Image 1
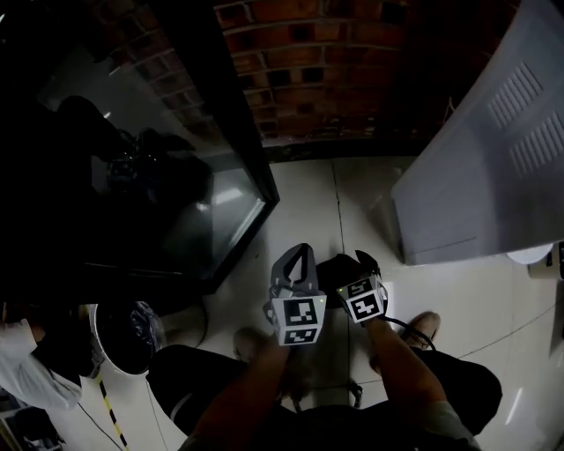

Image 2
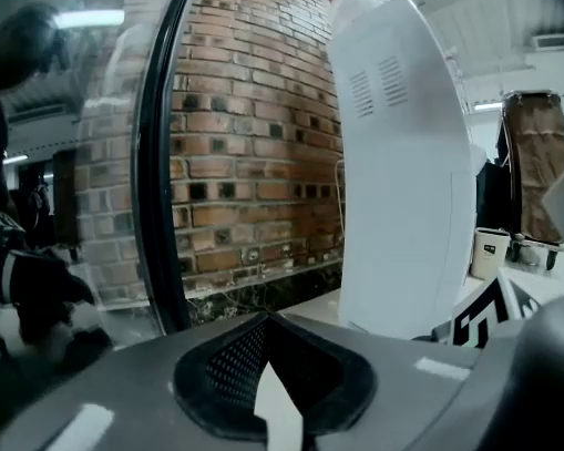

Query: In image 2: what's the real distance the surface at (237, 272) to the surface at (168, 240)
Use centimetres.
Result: 26.3
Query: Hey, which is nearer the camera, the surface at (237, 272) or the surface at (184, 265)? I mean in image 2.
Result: surface at (184, 265)
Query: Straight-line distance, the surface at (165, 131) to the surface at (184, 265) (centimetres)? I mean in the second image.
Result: 30.7
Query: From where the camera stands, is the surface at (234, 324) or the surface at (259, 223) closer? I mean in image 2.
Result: surface at (234, 324)
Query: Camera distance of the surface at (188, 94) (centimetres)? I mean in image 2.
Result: 32.9
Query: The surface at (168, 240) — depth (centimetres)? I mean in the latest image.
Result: 21.0
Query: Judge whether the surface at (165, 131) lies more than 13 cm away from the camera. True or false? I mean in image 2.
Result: true
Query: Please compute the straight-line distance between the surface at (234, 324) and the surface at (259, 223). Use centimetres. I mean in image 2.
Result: 38.6
